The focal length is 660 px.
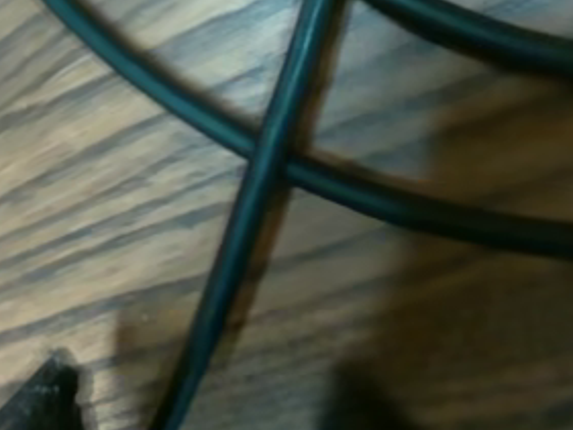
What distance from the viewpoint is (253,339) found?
106mm

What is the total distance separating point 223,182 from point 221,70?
0.056 feet

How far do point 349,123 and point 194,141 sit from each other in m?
0.024

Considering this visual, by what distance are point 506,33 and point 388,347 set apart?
0.153ft

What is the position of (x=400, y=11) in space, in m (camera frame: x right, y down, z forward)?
(0.015, -0.027, 0.088)

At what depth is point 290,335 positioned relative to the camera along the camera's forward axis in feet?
0.341

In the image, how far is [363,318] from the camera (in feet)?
0.329

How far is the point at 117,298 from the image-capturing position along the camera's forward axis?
111 millimetres

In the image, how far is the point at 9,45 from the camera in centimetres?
10.5

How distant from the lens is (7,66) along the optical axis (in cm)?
10.6

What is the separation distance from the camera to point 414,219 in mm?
94

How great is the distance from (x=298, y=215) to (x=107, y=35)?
0.041 meters

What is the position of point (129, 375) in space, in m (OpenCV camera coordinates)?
(-0.027, 0.027, 0.113)

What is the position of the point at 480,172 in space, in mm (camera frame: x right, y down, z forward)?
(26, -6, 92)

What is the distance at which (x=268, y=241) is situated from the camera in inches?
4.00

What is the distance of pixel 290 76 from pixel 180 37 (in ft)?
0.065

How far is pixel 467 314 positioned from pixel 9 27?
85 mm

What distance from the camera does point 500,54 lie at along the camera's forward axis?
3.40 inches
